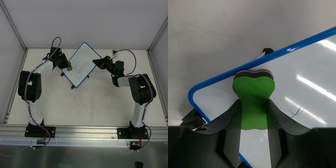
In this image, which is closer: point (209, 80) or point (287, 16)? point (209, 80)
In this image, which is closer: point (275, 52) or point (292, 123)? point (292, 123)
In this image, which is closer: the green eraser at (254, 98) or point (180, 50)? green eraser at (254, 98)
